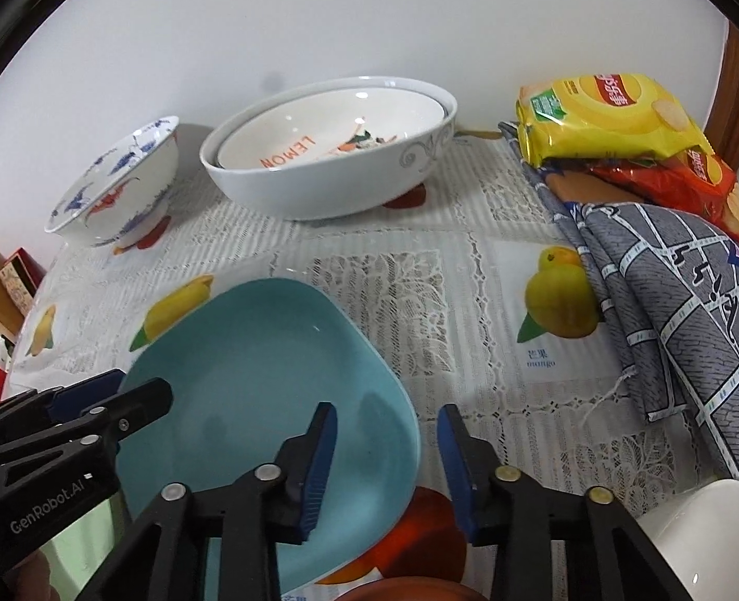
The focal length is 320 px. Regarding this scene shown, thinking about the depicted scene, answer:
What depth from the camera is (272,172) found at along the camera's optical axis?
0.16 meters

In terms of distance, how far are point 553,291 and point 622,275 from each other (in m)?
0.04

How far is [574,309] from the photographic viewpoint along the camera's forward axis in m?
0.16

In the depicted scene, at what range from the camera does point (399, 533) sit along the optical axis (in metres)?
0.11

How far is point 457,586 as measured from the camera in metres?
0.07

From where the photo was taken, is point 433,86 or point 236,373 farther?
point 433,86

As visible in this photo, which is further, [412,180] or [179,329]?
[412,180]

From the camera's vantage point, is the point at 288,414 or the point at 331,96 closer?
the point at 288,414

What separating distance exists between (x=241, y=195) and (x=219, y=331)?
0.09 metres

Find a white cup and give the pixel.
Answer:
(703, 544)

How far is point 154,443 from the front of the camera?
0.429 ft

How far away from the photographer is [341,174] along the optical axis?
16.7cm

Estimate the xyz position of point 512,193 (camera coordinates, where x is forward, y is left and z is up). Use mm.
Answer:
(232, -114, 89)

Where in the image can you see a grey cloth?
(692, 299)

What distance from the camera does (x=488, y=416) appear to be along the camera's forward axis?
136mm

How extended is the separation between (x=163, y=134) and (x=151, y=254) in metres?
0.15

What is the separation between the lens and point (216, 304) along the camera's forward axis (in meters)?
0.16

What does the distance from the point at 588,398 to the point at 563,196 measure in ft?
0.53

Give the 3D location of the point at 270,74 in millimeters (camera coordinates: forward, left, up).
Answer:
(266, 106, 240)
